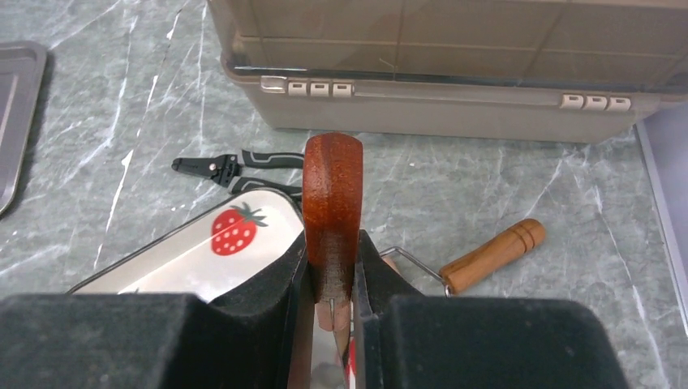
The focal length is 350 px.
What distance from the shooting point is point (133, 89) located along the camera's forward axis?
1.482 ft

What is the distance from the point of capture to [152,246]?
0.373 metres

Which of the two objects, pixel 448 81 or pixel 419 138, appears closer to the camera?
pixel 448 81

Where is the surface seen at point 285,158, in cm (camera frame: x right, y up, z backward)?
(-7.4, 4.0, -40.8)

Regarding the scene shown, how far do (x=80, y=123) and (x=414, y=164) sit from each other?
0.414m

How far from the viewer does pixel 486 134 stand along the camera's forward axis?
401 mm

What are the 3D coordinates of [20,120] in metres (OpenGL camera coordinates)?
(-0.411, 0.090, -0.434)

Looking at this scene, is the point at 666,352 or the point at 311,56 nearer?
the point at 311,56

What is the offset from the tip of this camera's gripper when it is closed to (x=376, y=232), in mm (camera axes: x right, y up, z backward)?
(34, -23, -228)

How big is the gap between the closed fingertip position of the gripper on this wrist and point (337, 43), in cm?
19.6

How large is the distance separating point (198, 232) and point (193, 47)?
0.868 feet

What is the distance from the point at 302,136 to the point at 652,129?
43.5 cm

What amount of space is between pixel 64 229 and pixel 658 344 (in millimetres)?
620

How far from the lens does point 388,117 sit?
372 mm

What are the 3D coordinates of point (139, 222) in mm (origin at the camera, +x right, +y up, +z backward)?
(-233, -33, -386)

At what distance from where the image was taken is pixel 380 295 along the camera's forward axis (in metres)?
0.078

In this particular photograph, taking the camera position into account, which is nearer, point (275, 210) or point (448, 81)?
point (448, 81)

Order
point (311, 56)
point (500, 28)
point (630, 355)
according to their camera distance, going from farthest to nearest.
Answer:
point (630, 355), point (311, 56), point (500, 28)

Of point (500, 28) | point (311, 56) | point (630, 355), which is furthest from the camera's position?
point (630, 355)

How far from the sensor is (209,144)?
420mm

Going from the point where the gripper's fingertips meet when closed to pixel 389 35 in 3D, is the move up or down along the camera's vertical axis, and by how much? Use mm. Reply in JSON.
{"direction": "up", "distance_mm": 141}

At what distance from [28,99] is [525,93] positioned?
0.581 meters

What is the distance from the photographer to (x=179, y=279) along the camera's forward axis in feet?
1.180

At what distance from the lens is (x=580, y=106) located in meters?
0.304

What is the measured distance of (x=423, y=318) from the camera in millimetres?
32

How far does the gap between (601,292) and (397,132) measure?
268mm

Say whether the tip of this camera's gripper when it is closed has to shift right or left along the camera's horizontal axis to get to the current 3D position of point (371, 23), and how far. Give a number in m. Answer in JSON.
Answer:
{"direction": "right", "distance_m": 0.021}
